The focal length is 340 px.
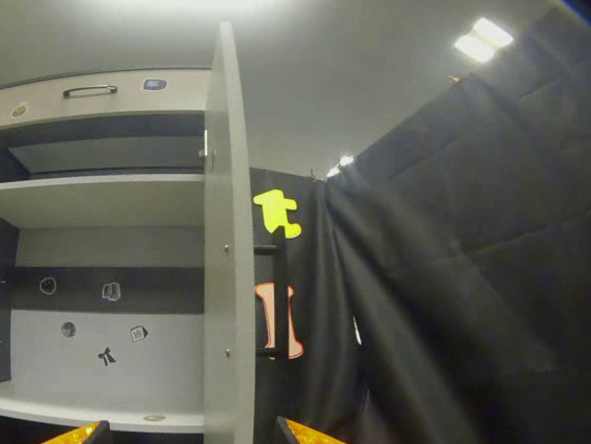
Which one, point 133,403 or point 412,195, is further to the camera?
point 412,195

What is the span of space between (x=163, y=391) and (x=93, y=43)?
916mm

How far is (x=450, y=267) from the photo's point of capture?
879mm

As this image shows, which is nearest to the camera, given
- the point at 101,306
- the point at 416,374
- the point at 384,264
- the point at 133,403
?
the point at 133,403

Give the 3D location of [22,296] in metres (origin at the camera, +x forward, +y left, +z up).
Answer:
(0.574, 0.640, -0.180)

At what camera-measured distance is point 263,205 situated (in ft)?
4.622

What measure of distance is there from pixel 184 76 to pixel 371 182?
2.701ft

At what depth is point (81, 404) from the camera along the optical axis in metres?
0.414

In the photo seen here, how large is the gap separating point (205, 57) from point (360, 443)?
1.372 meters

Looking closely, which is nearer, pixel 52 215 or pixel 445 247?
pixel 52 215

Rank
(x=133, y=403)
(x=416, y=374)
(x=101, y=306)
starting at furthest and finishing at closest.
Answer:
1. (x=416, y=374)
2. (x=101, y=306)
3. (x=133, y=403)

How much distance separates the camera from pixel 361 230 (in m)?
1.267

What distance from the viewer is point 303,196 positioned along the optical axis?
5.015 feet

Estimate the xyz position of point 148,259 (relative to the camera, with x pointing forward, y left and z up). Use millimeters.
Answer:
(722, 345, -94)

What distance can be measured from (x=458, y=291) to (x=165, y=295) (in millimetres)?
773

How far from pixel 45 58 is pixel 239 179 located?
68.2 centimetres

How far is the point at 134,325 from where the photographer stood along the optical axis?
0.647 m

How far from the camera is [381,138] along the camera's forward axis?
124.8cm

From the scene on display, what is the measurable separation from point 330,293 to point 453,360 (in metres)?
0.585

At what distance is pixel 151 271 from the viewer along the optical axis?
2.335 feet

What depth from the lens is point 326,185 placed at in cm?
155.3

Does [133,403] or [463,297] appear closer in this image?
[133,403]

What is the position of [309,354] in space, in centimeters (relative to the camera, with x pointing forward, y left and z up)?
(110.1, -6.9, -52.1)
